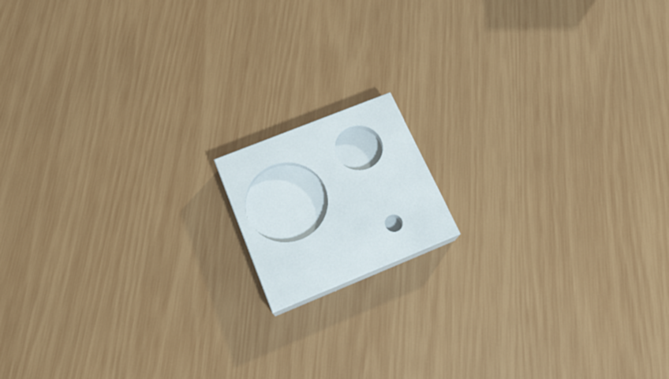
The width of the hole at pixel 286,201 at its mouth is 42 mm.
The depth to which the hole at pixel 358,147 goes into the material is 6 mm.
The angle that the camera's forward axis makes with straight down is 18°.
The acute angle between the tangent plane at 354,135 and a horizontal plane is 0°.
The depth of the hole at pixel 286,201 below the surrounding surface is 5 mm.
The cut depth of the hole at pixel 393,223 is 6 mm.
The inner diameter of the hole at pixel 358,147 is 25 mm.
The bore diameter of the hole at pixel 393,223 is 9 mm.
